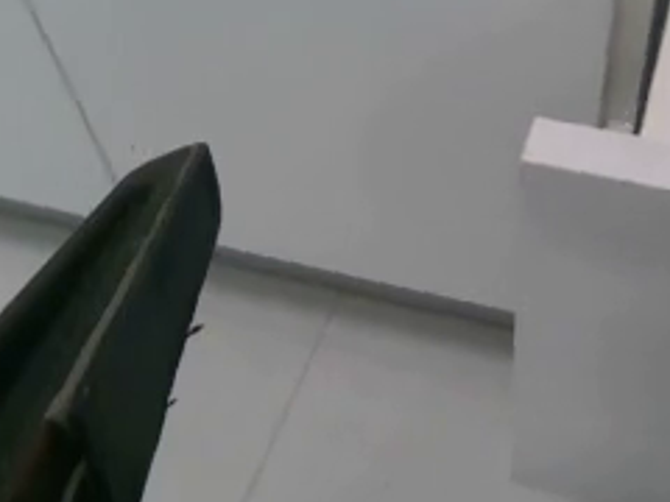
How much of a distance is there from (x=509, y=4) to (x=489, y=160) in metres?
0.120

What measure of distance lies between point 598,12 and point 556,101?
0.068 metres

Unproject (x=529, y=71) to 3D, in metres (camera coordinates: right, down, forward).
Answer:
(0.108, -0.101, 0.500)

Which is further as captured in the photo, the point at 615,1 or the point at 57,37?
the point at 57,37

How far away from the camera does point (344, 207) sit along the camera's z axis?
26.02 inches

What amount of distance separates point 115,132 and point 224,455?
27.8cm

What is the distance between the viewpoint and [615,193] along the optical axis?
23.9 cm

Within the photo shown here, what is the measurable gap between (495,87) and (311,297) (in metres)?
0.376

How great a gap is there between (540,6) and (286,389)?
1.457 ft

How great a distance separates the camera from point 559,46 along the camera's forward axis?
18.78 inches

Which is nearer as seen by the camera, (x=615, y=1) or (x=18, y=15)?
(x=615, y=1)

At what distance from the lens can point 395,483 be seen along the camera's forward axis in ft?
2.440

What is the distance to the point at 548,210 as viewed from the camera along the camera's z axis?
25.3 centimetres

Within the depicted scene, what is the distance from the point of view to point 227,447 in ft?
2.570

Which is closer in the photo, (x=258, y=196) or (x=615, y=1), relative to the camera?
(x=615, y=1)

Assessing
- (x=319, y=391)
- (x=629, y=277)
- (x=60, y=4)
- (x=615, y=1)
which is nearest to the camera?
(x=629, y=277)

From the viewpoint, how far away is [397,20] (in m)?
0.507

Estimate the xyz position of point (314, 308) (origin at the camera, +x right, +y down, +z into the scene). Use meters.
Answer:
(-0.016, 0.050, 0.844)

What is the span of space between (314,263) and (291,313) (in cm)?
12.2

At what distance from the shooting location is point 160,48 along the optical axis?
1.961 ft

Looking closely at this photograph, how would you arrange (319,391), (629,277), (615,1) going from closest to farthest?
(629,277) < (615,1) < (319,391)

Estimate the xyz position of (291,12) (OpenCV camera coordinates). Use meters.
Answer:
(-0.024, -0.138, 0.533)

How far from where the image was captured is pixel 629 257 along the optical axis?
0.843ft
